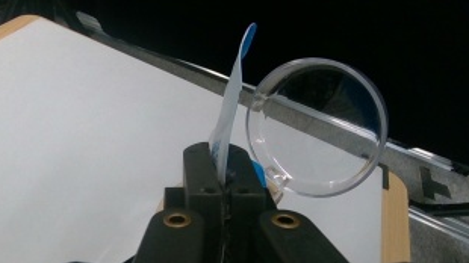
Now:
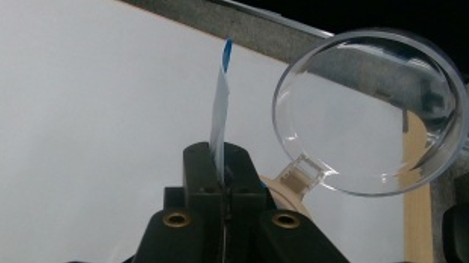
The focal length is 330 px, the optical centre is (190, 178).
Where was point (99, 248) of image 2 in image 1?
[89, 249]
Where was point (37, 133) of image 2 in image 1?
[53, 150]
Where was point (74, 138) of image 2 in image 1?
[84, 157]
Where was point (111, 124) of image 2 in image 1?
[117, 150]
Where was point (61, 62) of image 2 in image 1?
[84, 99]
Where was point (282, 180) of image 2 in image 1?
hidden
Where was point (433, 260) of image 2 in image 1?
out of view
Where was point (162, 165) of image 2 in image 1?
[157, 188]
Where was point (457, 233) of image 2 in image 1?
out of view
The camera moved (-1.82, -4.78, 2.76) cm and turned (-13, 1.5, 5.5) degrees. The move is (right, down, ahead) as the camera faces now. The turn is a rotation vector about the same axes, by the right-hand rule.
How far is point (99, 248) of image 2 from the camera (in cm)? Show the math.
Same point in image 1: (89, 249)
Lens distortion: small
Corrected for the turn = (89, 249) rotated by (13, -1.5, -5.5) degrees = (86, 183)
Parallax in y = 183 - 248 = -65 px
Pixels from centre = 183 - 178 = 5 px
Depth = (focal length × move down - pixels from centre × move ahead) / parallax = (330 × (-4.78) - 5 × 2.76) / (-65) = (-1577.4 - 13.8) / (-65) = -1591.2 / (-65) = 24.5 cm
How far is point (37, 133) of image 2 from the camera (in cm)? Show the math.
Same point in image 1: (53, 150)
Lens distortion: small
Corrected for the turn = (53, 150) rotated by (13, -1.5, -5.5) degrees = (31, 86)
Parallax in y = 86 - 133 = -47 px
Pixels from centre = 86 - 178 = -92 px
Depth = (focal length × move down - pixels from centre × move ahead) / parallax = (330 × (-4.78) - (-92) × 2.76) / (-47) = (-1577.4 - (-253.92)) / (-47) = -1323.48 / (-47) = 28.2 cm
